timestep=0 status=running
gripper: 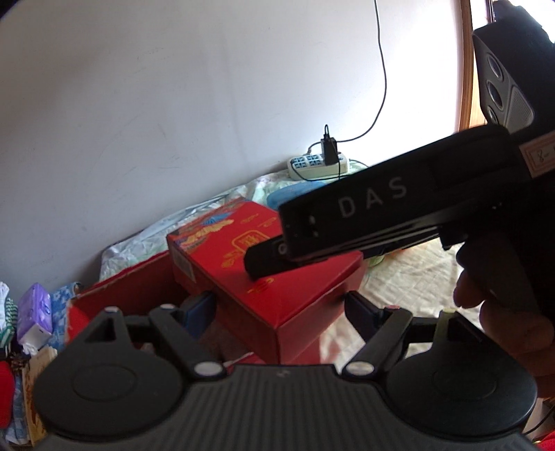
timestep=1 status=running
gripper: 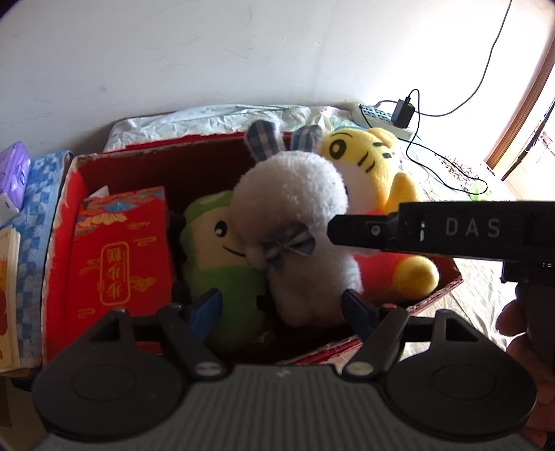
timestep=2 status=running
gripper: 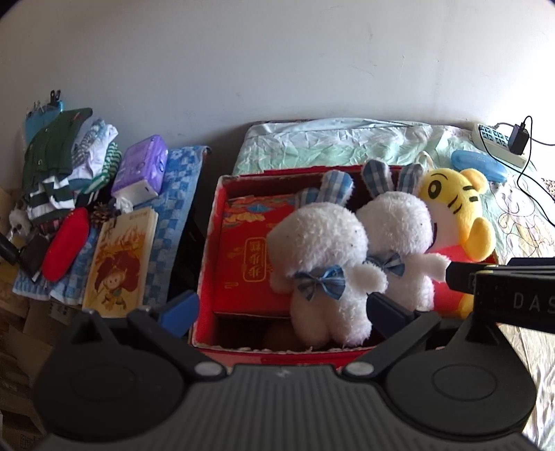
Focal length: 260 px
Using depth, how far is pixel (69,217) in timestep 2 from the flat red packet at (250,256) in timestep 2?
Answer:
~471 millimeters
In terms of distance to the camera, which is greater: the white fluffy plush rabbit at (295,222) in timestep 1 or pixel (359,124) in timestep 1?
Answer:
pixel (359,124) in timestep 1
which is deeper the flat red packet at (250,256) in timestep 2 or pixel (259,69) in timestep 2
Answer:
pixel (259,69) in timestep 2
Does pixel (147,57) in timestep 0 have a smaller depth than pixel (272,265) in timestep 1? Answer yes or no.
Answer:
no
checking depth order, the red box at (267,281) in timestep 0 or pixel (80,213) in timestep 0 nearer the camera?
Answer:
the red box at (267,281) in timestep 0
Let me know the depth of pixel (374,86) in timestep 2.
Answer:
~497 millimeters
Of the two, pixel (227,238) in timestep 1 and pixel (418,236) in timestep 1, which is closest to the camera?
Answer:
pixel (418,236) in timestep 1
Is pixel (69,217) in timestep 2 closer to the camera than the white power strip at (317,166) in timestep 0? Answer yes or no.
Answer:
yes
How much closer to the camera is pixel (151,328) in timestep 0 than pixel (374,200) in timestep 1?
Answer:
115 millimeters
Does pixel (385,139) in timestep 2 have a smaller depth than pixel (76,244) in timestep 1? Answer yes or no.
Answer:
no
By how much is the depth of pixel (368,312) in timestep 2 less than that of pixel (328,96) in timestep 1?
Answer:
466 millimeters
